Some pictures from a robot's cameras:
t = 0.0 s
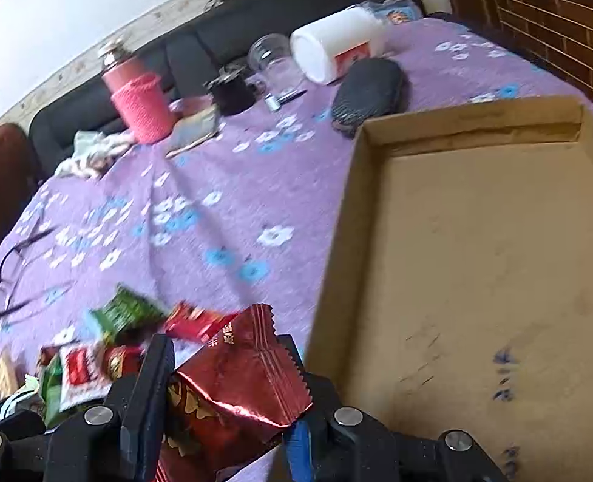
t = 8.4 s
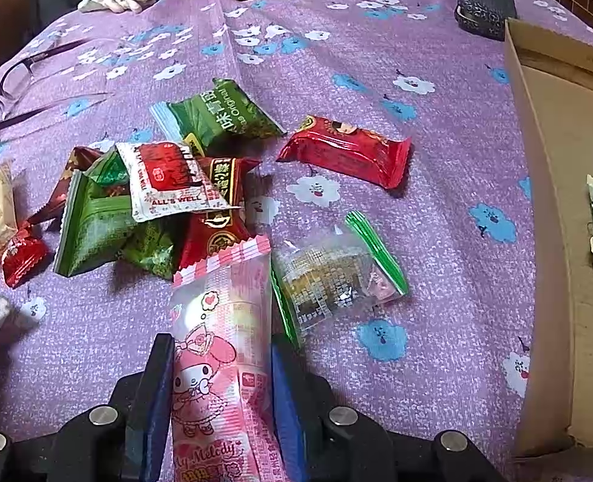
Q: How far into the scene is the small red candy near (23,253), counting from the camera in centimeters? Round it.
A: approximately 15 cm
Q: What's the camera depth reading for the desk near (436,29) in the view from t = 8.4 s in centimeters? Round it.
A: approximately 29 cm
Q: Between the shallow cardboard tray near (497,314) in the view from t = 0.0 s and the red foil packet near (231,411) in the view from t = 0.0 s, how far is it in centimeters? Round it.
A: approximately 16 cm
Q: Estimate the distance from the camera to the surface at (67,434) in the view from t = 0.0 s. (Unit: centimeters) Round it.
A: approximately 6 cm
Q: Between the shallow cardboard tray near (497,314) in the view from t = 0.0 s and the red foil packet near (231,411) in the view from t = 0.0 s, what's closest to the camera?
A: the red foil packet
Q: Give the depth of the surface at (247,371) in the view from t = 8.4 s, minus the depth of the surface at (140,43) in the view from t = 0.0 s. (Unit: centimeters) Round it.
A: -135 cm
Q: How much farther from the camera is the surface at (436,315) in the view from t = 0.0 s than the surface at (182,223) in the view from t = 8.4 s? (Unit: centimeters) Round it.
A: 5 cm
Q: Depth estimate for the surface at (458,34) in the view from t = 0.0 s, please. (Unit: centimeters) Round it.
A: approximately 46 cm
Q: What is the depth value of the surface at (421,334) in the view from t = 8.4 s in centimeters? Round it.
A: approximately 13 cm
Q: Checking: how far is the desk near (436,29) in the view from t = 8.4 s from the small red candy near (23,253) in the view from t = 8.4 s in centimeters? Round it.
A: approximately 37 cm
